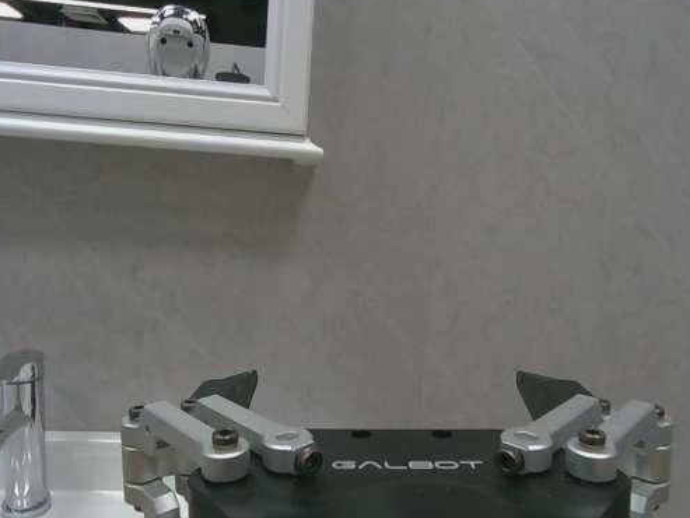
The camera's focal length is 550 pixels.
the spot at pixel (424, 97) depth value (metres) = 0.628
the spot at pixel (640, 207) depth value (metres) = 0.661
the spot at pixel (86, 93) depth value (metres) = 0.522
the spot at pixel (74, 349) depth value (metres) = 0.664
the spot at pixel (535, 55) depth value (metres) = 0.626
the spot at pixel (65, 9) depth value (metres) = 0.593
